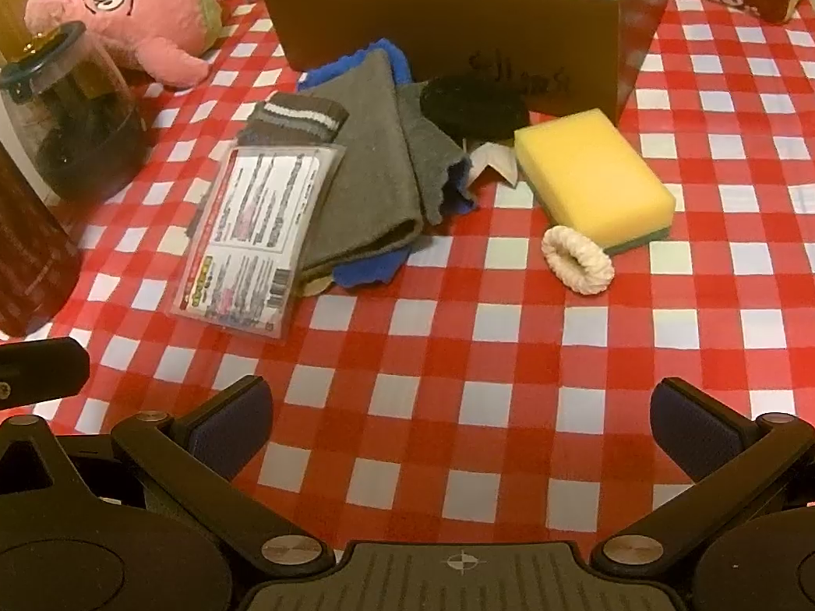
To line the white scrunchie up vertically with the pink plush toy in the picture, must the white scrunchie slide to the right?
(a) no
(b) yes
a

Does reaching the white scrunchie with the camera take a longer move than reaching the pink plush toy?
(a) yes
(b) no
b

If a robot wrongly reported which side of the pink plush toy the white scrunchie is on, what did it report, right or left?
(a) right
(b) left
b

